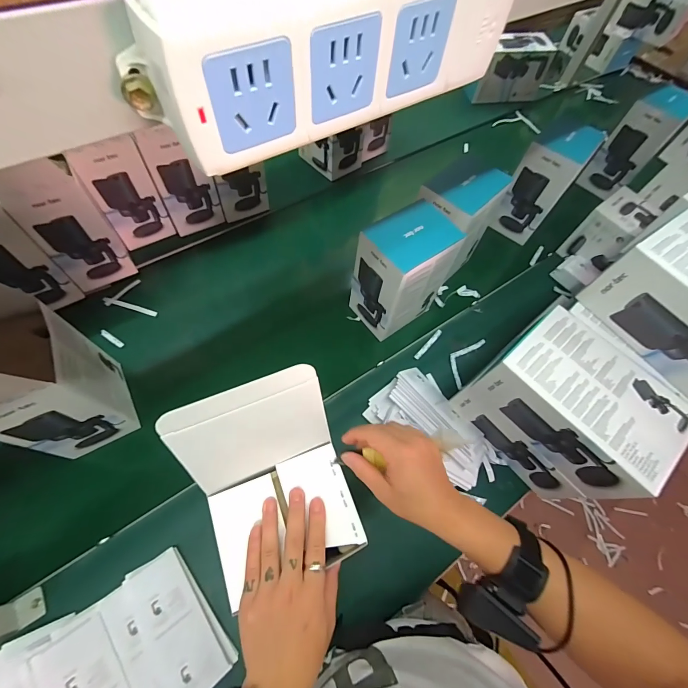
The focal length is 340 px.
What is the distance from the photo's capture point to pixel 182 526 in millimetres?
561

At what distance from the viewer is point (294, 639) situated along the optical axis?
11.87 inches

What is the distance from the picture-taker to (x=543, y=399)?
455 mm

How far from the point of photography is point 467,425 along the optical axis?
2.058ft

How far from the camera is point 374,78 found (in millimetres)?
149

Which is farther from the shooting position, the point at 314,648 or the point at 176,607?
the point at 176,607

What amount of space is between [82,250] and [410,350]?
69.5 cm

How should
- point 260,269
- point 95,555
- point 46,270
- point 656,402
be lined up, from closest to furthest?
point 656,402 < point 95,555 < point 46,270 < point 260,269

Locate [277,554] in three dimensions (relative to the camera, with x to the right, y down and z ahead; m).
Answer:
(-0.067, 0.209, 0.338)

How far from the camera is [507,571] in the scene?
319mm

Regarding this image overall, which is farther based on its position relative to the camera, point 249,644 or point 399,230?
point 399,230

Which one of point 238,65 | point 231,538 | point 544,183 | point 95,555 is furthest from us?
point 544,183

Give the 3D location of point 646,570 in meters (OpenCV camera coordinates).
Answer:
(1.109, 0.833, 1.244)

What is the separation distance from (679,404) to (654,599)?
49.50 inches

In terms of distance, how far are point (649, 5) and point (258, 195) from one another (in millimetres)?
1437

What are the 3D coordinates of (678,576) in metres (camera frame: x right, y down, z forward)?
(1.227, 0.852, 1.243)

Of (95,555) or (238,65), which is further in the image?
(95,555)

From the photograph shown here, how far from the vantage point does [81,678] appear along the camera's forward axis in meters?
0.44

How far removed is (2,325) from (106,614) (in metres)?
0.43

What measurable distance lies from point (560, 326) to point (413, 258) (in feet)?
0.80

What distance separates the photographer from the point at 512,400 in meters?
0.51

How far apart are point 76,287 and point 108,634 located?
62.2 cm

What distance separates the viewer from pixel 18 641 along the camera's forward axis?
0.45 m
